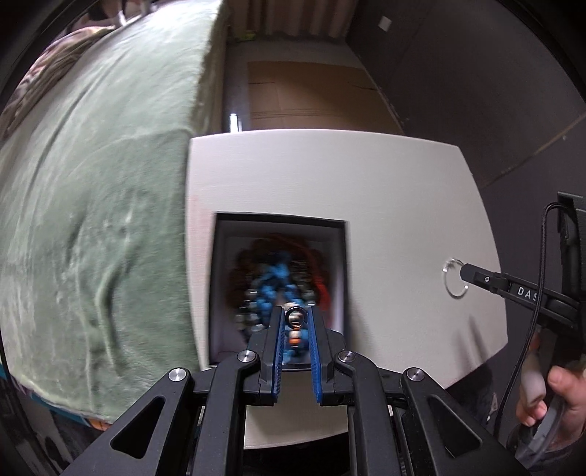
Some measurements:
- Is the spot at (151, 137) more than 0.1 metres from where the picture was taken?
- Yep
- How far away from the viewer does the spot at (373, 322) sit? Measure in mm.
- 218 millimetres
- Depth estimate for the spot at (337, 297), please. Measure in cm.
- 17.5 centimetres
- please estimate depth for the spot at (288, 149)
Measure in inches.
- 9.8 inches
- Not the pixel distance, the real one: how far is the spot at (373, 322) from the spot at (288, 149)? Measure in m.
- 0.217 metres
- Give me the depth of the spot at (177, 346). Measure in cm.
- 18.6 centimetres
